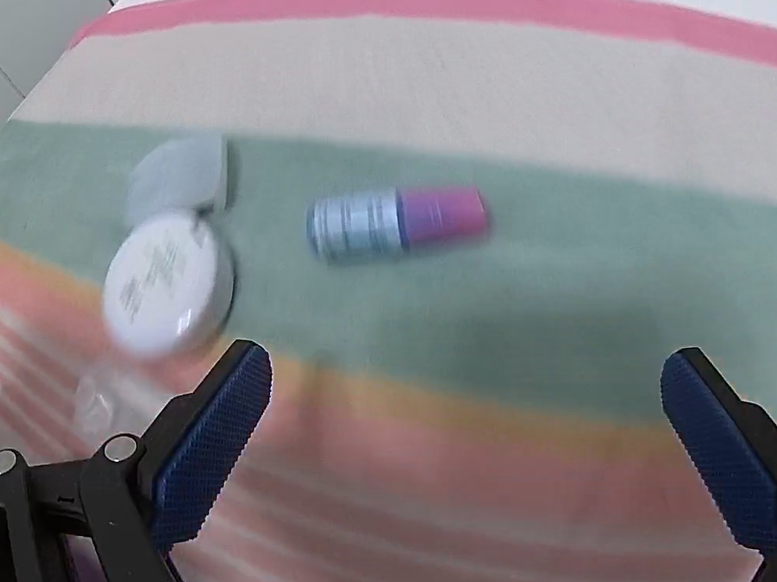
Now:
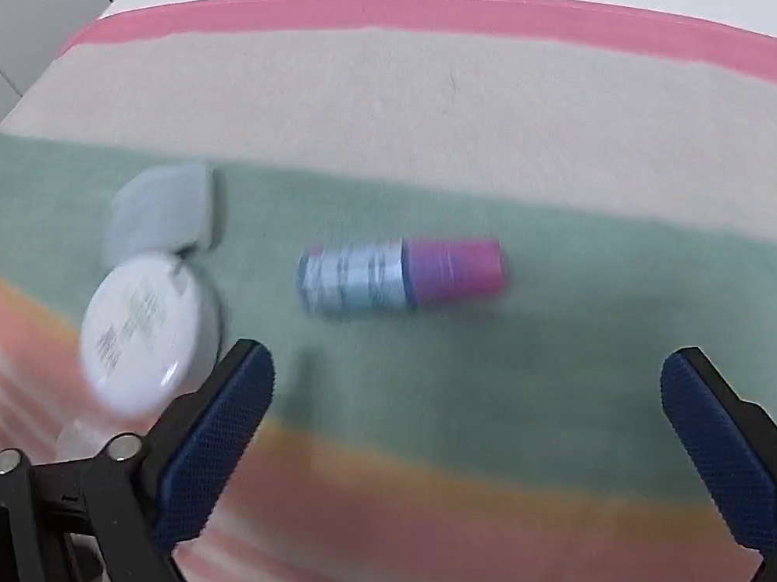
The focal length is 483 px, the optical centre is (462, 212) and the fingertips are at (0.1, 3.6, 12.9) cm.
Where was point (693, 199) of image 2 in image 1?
[661, 160]
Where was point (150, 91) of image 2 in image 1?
[163, 76]
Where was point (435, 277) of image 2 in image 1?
[425, 220]
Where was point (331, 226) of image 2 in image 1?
[334, 185]
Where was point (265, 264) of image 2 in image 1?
[276, 219]
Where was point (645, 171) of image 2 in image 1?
[618, 136]
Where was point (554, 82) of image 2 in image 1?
[534, 60]
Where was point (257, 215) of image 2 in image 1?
[267, 179]
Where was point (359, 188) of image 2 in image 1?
[359, 153]
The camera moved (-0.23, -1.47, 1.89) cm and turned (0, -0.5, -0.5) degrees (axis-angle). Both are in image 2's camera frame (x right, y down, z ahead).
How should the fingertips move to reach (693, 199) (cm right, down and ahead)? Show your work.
Same point in image 1: (661, 160)
Lens distortion: too large to triangulate
Depth: about 14.8 cm
Right of the camera: about 7.7 cm
Down from the camera: about -0.4 cm
From the fingertips = (right, down, depth) - fingertips = (7.7, -0.4, 14.8) - (0.1, 3.6, 12.9) = (7.6, -4.0, 1.9) cm
Between the fingers? no
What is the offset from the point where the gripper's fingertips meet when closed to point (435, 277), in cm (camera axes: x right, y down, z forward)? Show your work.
Same point in image 1: (425, 220)
Lens distortion: small
Corrected for the turn = (425, 220) rotated by (0, 0.5, 0.5) degrees = (429, 220)
Parallax in y = 220 - 277 = -57 px
Pixels from centre = 220 - 212 = 8 px
Depth = (focal length * move down - pixels from centre * move ahead) / parallax = (483 * (-1.47) - 8 * 1.89) / (-57) = (-710.01 - 15.12) / (-57) = -725.13 / (-57) = 12.7 cm
Right of the camera = (x - centre x) * depth / focal length = (435 - 462) * 12.7 / 483 = -0.7 cm
Down from the camera = (y - centre y) * depth / focal length = (277 - 212) * 12.7 / 483 = 1.7 cm
From the fingertips = (right, down, depth) - fingertips = (-0.7, 1.7, 12.7) - (0.1, 3.6, 12.9) = (-0.8, -1.9, -0.2) cm
Between the fingers? no
